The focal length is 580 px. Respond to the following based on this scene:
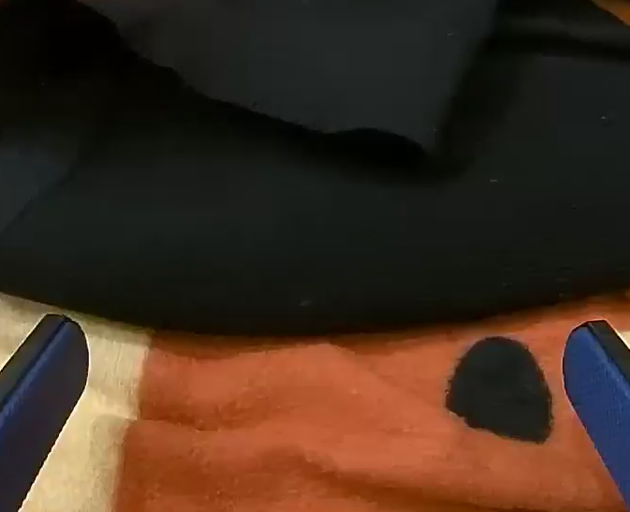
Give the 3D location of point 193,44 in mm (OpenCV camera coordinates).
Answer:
(-37, -63, 164)

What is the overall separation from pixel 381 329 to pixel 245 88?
7.9 cm

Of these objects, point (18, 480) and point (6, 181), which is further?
point (6, 181)

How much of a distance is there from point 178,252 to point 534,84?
0.14 m

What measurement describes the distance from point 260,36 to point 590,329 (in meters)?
0.13

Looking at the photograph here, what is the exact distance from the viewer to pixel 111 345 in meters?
0.14

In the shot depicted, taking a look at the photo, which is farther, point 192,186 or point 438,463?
point 192,186

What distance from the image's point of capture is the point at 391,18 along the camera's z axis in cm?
17.6

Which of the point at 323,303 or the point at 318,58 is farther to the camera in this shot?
the point at 318,58

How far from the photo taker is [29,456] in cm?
8.5

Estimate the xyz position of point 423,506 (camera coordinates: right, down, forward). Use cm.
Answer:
(2.2, 5.4, 11.3)

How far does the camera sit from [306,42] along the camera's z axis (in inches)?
6.70

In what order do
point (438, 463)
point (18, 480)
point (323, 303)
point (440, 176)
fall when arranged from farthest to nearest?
1. point (440, 176)
2. point (323, 303)
3. point (438, 463)
4. point (18, 480)

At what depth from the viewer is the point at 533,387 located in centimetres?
12.9

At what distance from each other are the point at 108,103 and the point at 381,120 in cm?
8.8

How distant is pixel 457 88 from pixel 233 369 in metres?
0.10

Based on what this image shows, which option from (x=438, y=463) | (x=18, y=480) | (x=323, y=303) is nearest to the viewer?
(x=18, y=480)

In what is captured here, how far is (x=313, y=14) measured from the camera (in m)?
0.18

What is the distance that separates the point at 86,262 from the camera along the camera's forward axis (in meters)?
0.13

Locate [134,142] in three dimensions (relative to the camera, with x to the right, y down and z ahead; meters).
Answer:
(-0.055, -0.033, 0.165)

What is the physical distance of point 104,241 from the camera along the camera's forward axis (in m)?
0.14

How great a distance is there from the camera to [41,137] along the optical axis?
16.1cm

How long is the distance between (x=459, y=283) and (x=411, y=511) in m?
0.06
